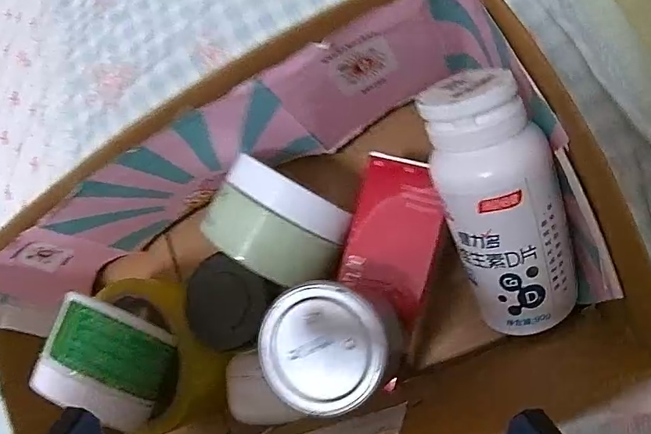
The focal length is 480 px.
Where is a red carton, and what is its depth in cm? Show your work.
Position in the image: (397, 233)
Opposite edges: (350, 228), (437, 252)
Apparent span = √((437 − 350)² + (252 − 228)²) = 90 px
Actual span ≈ 4.1 cm
Distance = focal length × actual span ÷ apparent span = 480 × 4.1 ÷ 90 = 21.9 cm
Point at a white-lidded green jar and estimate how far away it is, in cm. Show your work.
Position in the image: (275, 226)
Opposite edges: (217, 193), (335, 262)
Apparent span = √((335 − 217)² + (262 − 193)²) = 137 px
Actual span ≈ 6.5 cm
Distance = focal length × actual span ÷ apparent span = 480 × 6.5 ÷ 137 = 22.8 cm
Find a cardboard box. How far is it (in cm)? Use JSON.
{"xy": [470, 378], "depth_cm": 19.7}
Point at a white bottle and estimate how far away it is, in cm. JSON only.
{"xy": [492, 166], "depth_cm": 15.3}
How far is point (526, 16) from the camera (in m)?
0.221
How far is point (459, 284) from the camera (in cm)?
23.1
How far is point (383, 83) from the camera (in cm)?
21.6
